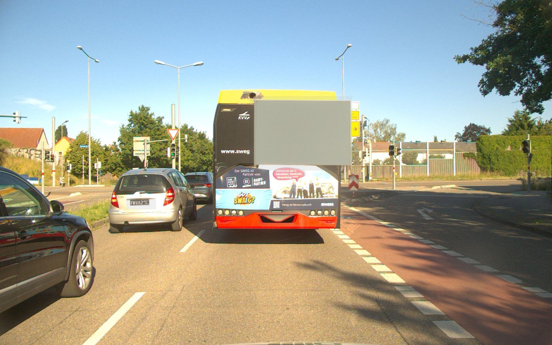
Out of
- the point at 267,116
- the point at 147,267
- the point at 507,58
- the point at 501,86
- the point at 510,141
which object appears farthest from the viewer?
the point at 510,141

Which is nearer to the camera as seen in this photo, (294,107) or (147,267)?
(147,267)

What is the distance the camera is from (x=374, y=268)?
7.33 meters

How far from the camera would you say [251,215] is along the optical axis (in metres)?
9.04

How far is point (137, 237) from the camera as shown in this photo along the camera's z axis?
11025mm

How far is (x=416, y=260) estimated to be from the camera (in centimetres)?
801

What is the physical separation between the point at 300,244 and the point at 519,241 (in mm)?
4963

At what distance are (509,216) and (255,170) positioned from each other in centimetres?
941

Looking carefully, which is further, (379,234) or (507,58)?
(507,58)

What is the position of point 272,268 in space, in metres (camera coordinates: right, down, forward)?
(-0.14, 1.80, 8.89)

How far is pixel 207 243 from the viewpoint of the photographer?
31.8ft

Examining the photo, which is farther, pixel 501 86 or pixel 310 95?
pixel 501 86

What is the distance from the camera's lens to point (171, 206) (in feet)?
37.6

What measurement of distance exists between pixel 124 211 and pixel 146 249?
2.42 meters

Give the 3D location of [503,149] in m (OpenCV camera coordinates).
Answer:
(31.50, -2.70, 65.65)

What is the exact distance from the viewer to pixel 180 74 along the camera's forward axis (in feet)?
108

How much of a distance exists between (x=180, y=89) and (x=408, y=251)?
2668 centimetres

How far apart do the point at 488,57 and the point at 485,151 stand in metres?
56.0

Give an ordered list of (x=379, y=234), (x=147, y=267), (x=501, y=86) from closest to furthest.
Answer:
(x=147, y=267), (x=379, y=234), (x=501, y=86)

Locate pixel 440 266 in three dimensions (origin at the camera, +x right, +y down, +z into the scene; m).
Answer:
(2.59, 1.50, 7.51)

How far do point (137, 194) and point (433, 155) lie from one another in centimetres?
6009

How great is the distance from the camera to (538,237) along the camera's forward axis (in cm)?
1105

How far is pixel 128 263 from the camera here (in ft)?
25.8
